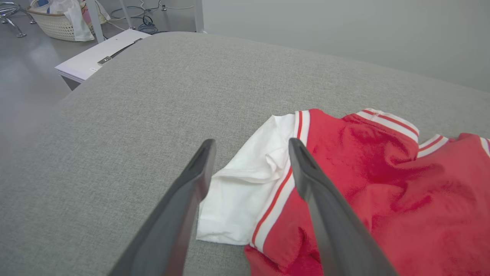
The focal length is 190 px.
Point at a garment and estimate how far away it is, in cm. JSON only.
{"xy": [414, 187], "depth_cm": 15.5}
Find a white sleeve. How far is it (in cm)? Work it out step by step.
Position in the image: (242, 182)
Edges: (214, 241), (279, 116)
Size in pixels = √((279 − 214)² + (241 − 116)²) = 141 px
Real size ≈ 14.1 cm
Depth = focal length × real size / size in pixels = 190 × 14.1 / 141 = 19.0 cm
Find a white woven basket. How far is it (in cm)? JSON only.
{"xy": [53, 23], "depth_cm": 90.6}
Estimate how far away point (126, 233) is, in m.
0.151
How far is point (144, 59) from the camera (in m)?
0.312
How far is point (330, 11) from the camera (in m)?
0.496
